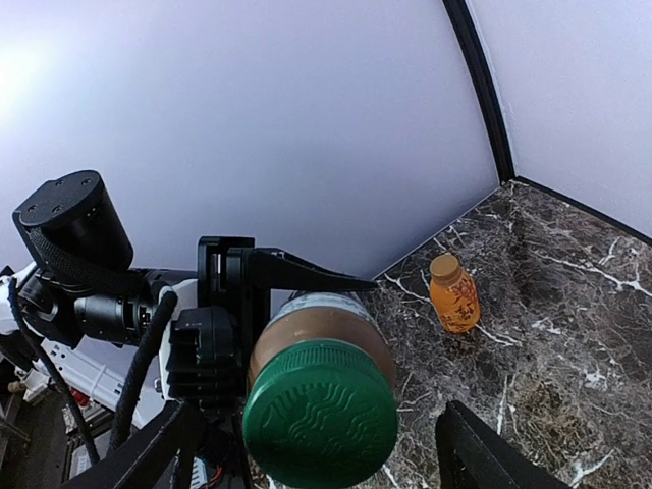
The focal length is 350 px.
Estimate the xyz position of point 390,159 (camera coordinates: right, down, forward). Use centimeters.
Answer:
(13.3, -15.4, 60.4)

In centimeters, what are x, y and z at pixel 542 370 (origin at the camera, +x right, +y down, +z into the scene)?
(28.6, 15.8, 35.9)

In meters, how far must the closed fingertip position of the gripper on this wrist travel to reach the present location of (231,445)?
0.491

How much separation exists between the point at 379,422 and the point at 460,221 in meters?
0.631

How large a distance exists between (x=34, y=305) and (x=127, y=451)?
0.709 ft

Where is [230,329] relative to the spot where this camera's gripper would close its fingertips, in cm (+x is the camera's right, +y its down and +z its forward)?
(-3.1, -2.2, 2.6)

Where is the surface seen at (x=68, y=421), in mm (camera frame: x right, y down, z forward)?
(-680, 483, 707)

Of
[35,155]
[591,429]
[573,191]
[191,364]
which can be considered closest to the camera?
[191,364]

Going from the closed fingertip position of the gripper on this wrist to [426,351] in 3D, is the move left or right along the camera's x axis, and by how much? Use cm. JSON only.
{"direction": "right", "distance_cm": 15.9}

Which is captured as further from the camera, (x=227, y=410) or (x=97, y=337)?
(x=97, y=337)

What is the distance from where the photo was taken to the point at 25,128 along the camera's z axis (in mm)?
382

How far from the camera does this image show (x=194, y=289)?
0.591 ft

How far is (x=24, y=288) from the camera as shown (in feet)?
0.672

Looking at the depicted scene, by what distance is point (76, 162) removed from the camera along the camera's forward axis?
435 millimetres

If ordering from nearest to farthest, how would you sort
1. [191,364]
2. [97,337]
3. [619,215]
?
[191,364], [97,337], [619,215]

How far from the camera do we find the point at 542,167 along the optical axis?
58.6cm

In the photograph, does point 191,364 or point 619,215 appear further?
point 619,215

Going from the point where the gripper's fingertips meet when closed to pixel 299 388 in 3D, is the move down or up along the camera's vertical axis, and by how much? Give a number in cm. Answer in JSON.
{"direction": "up", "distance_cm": 1.8}

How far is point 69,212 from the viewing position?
0.501 ft

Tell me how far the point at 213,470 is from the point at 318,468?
508 millimetres

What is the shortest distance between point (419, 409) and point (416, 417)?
12 millimetres

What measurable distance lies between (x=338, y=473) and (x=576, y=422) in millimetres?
386

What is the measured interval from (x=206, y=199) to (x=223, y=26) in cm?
26.7

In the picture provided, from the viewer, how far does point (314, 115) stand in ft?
1.735

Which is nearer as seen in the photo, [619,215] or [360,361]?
[360,361]

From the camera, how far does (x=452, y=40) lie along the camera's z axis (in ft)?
1.777

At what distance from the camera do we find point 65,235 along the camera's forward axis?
156 mm
